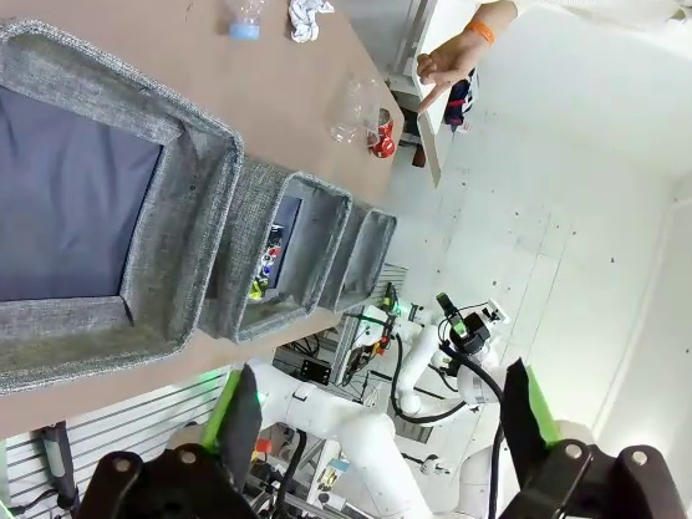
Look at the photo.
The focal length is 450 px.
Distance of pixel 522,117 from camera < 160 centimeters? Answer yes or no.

No.

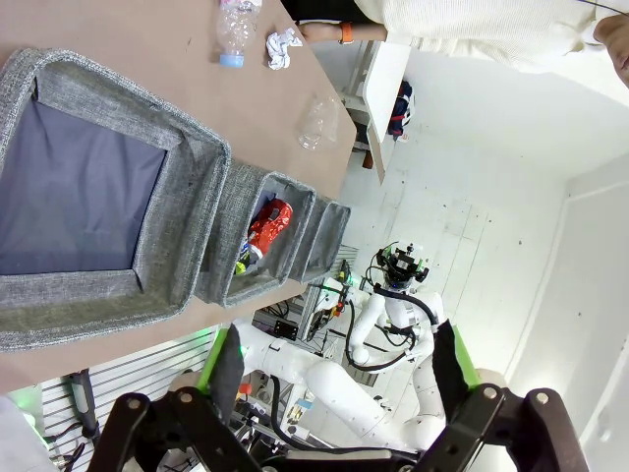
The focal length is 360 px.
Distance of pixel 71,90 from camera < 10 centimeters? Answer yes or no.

No.

